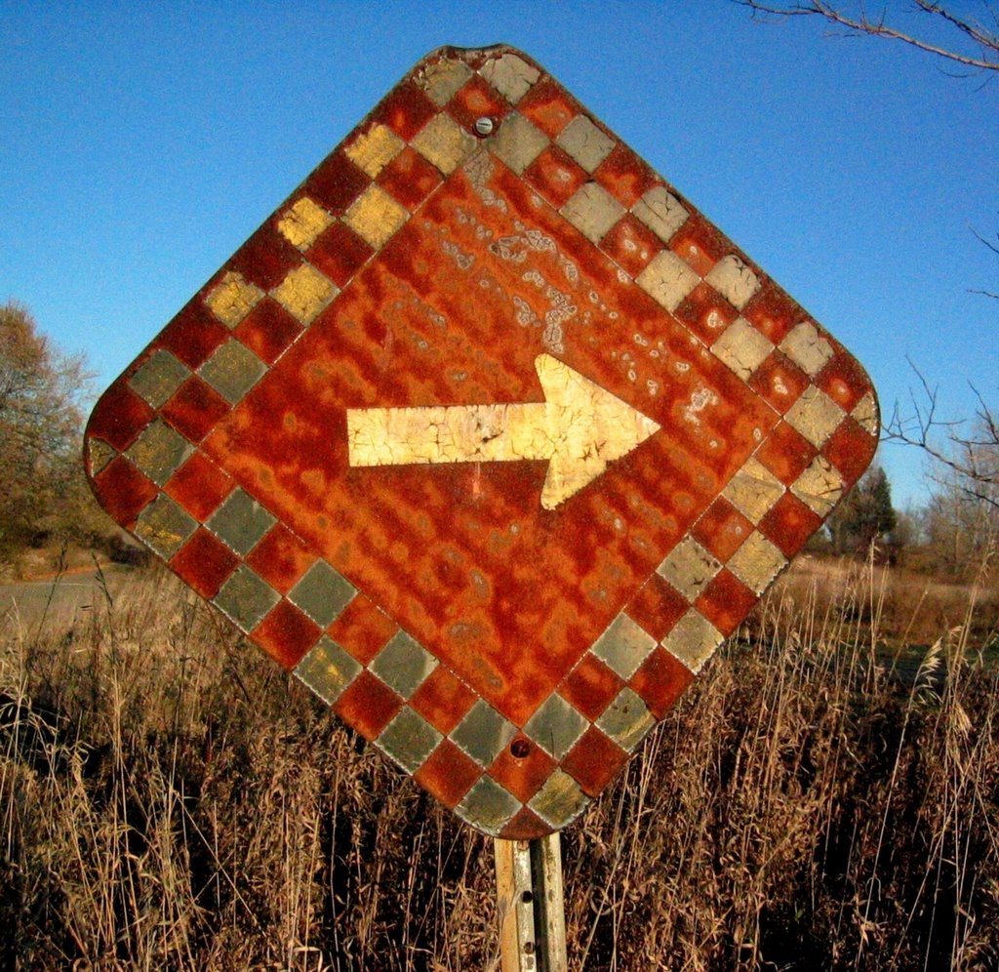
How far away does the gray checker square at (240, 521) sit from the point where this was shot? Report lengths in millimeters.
1550 millimeters from the camera.

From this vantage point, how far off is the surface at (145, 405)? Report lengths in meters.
1.552 meters from the camera.

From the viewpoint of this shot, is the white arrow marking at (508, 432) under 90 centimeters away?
No.

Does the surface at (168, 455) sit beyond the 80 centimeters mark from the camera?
Yes.

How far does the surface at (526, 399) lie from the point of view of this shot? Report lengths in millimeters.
Close to 1579 millimeters.

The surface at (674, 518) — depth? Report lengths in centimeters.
Maybe 158.4 centimeters.

